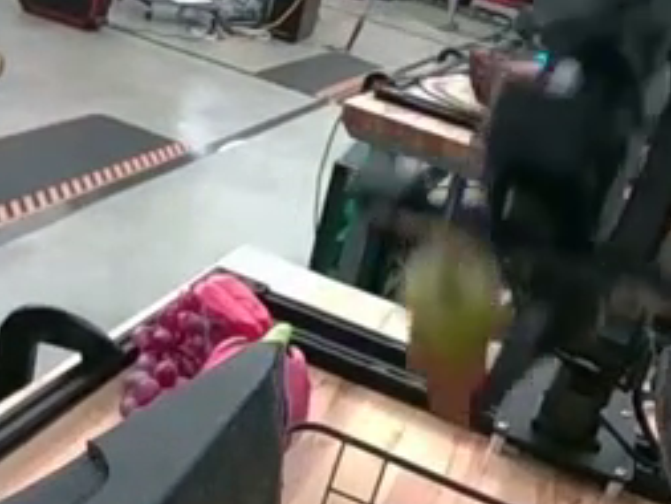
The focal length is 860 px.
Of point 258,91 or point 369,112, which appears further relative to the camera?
point 258,91

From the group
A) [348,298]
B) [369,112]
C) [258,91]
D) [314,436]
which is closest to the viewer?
[314,436]

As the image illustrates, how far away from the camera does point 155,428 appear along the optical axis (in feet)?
0.265

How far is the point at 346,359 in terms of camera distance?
31.40 inches

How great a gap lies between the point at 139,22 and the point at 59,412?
15.662ft

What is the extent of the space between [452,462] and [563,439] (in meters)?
0.106

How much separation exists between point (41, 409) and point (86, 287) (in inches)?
73.19

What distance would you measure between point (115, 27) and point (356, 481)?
4.660 metres

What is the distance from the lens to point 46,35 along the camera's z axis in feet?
14.683

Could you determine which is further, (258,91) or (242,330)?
(258,91)

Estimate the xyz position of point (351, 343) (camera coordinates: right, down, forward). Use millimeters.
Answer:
(17, 88, 830)

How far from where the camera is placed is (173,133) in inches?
144.19

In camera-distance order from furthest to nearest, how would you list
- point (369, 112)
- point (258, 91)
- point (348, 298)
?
point (258, 91) > point (369, 112) > point (348, 298)

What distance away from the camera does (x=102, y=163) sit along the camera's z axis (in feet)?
10.665

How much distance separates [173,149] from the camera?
11.541 ft

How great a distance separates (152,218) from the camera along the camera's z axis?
2.912 meters

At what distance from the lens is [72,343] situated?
697 millimetres

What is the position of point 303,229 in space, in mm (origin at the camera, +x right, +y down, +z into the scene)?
(-106, -81, 3107)

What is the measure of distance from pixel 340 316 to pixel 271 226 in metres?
2.214

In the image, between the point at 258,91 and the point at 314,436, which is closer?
the point at 314,436

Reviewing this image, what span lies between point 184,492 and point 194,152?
3.527 m

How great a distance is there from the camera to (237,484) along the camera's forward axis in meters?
0.084

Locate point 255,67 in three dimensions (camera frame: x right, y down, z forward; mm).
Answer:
(-438, -1044, 4902)
